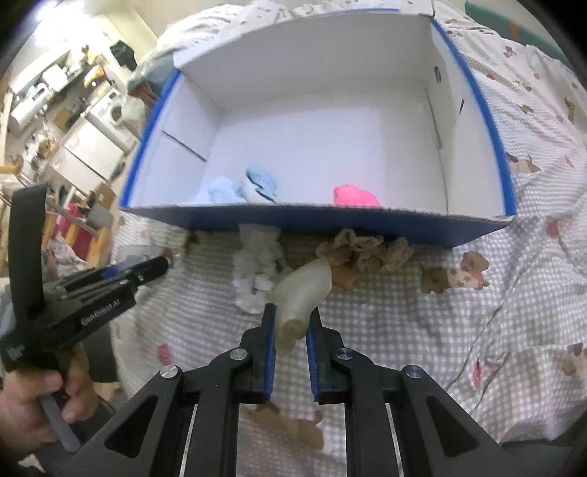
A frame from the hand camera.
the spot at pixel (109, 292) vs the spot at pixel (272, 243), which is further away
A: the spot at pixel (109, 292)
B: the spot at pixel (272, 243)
B
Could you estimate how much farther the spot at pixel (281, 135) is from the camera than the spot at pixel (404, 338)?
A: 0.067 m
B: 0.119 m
B
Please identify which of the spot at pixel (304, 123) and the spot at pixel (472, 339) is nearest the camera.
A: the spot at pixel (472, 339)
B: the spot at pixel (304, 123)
A
